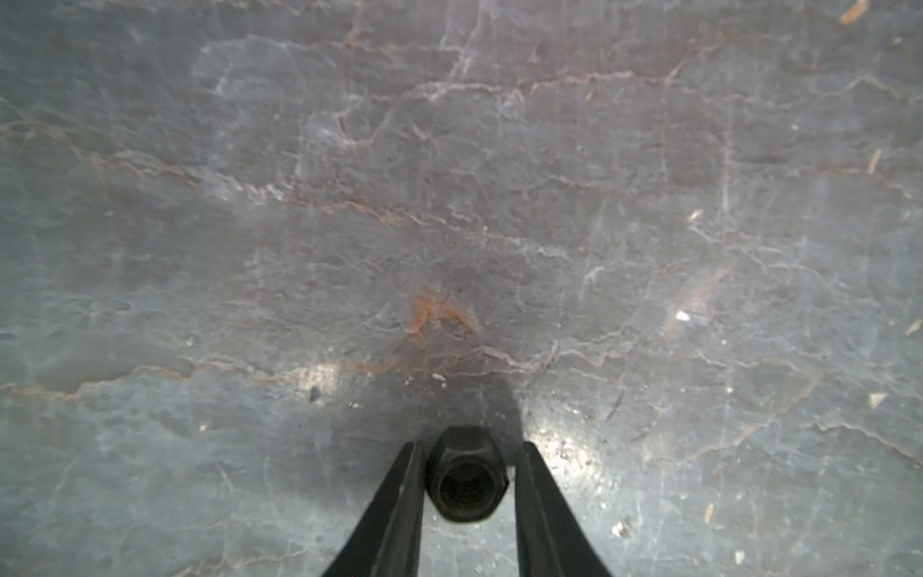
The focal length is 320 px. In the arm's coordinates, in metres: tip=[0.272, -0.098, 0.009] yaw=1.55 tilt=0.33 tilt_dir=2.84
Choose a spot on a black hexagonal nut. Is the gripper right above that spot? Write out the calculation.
Black hexagonal nut: at (467, 480)
Going straight down, the gripper lands at: (464, 465)
Offset right in the picture: about 0.000 m
Offset up in the picture: about -0.003 m
Picture right, in the arm's axes = (cos(yaw), sin(yaw)) = (cos(1.55), sin(1.55)) = (0.021, 1.000)
Picture up, in the arm's axes = (-sin(yaw), cos(yaw)) = (-1.000, 0.021)
Move = offset right * picture right + offset up * picture up = 0.000 * (0.021, 1.000) + (-0.003) * (-1.000, 0.021) = (0.003, 0.000) m
New position = tip + move = (0.272, -0.098) + (0.003, 0.000) = (0.275, -0.098) m
Distance to move = sqrt(0.003^2 + 0.000^2) = 0.003 m
Lined up (within 0.02 m)? 0.003 < 0.02, so yes
